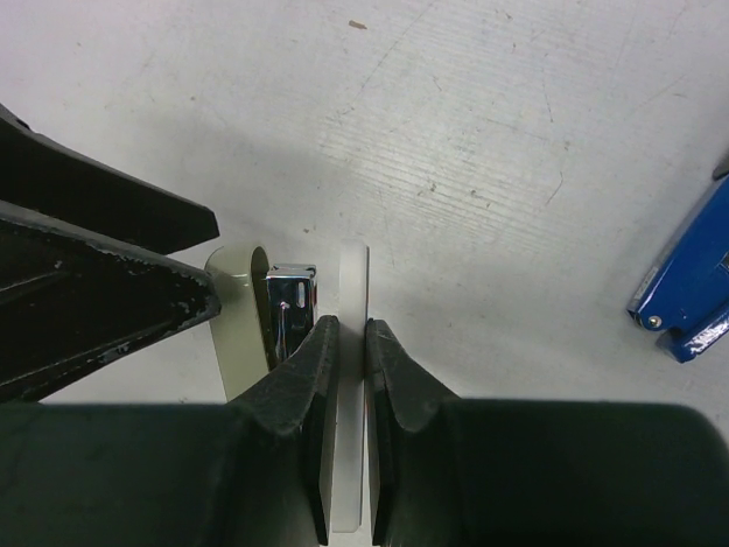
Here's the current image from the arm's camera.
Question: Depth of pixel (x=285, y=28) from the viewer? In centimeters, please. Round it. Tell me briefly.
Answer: 30 centimetres.

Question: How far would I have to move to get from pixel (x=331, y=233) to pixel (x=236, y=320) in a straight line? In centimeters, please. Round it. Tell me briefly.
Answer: They're about 16 centimetres apart.

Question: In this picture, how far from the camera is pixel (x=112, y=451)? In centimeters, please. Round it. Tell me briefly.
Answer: About 3 centimetres from the camera.

